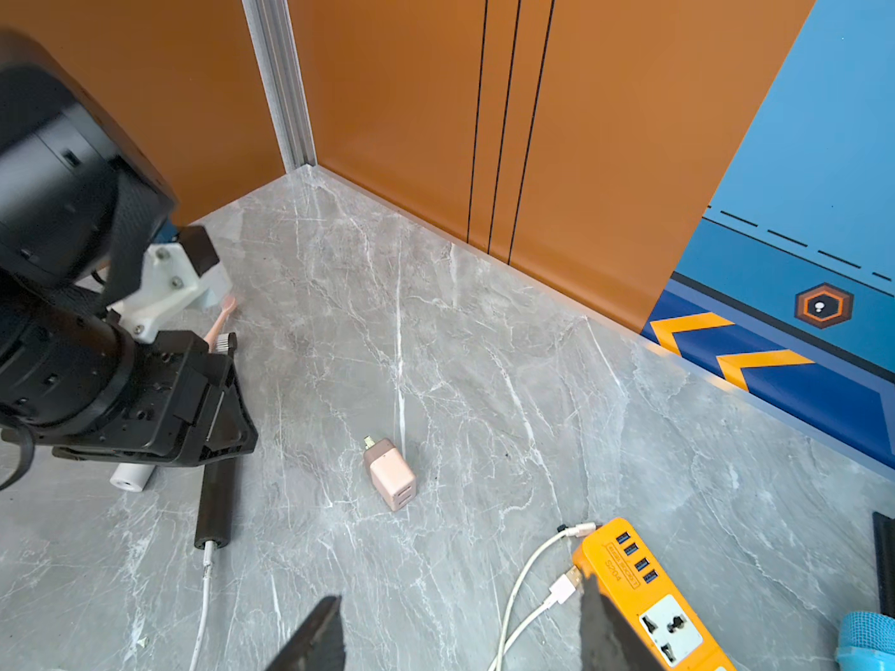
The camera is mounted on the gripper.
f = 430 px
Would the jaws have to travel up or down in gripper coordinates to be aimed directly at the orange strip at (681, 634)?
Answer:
down
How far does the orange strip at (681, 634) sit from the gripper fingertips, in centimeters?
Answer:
approx. 29.4 cm
